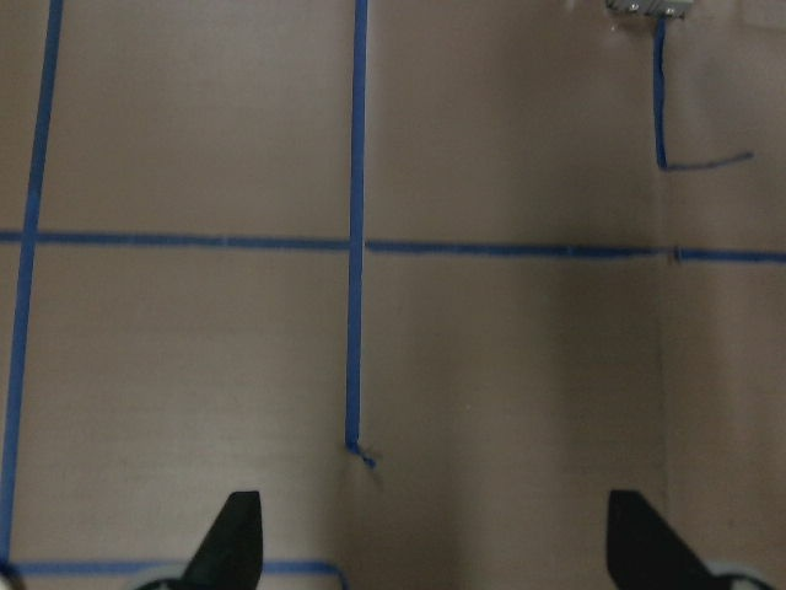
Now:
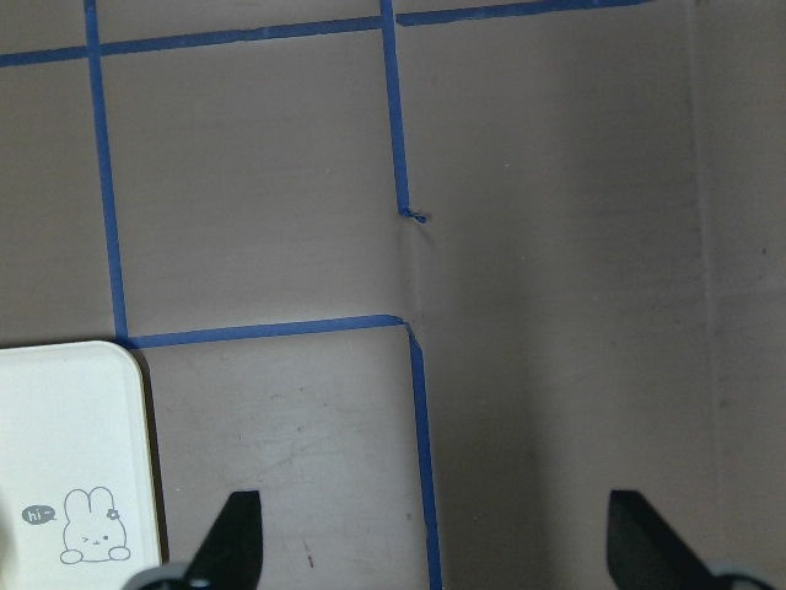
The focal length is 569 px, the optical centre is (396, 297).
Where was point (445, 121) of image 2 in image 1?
[406, 354]
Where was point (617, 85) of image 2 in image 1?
[586, 336]
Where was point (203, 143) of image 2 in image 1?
[136, 349]
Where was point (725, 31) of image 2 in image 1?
[694, 294]
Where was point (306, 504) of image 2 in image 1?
out of view
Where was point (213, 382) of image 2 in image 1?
out of view
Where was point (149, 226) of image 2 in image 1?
[56, 438]
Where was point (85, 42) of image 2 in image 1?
[21, 227]
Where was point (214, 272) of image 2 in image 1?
[124, 499]
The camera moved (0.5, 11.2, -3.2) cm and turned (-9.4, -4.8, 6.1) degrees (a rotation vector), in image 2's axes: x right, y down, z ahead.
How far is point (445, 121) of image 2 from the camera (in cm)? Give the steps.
Same point in image 1: (406, 354)
Lens distortion: small
Corrected for the turn = (406, 354) rotated by (9.4, 4.8, -6.1) degrees = (455, 257)
Disparity in y = 257 - 121 = 136 px
Pixels from centre = 257 - 297 = -40 px
Depth = (focal length × move down - pixels from centre × move ahead) / disparity = (569 × 11.2 - (-40) × (-3.2)) / 136 = (6372.8 - 128) / 136 = 6244.8 / 136 = 45.9 cm
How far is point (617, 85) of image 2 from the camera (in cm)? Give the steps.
Same point in image 1: (586, 336)
Lens distortion: small
Corrected for the turn = (586, 336) rotated by (9.4, 4.8, -6.1) degrees = (640, 218)
Disparity in y = 218 - 85 = 133 px
Pixels from centre = 218 - 297 = -79 px
Depth = (focal length × move down - pixels from centre × move ahead) / disparity = (569 × 11.2 - (-79) × (-3.2)) / 133 = (6372.8 - 252.8) / 133 = 6120 / 133 = 46.0 cm
